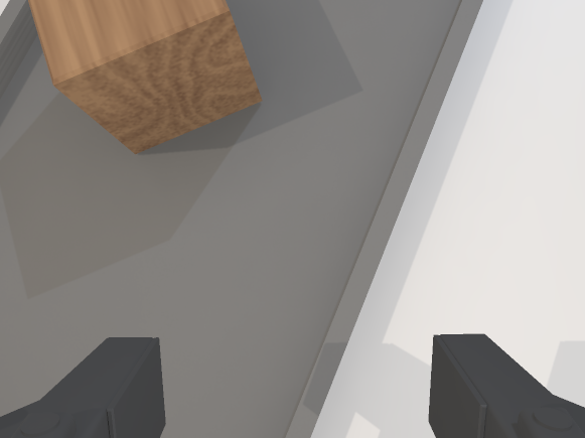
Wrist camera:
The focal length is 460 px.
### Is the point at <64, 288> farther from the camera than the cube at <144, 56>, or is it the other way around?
the point at <64, 288>

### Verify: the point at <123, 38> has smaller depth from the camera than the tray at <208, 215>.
yes

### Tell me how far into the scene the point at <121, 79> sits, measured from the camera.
13.8 centimeters

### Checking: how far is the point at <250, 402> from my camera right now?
15.4 centimeters

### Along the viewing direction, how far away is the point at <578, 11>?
17.7 centimeters

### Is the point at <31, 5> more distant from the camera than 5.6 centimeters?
yes

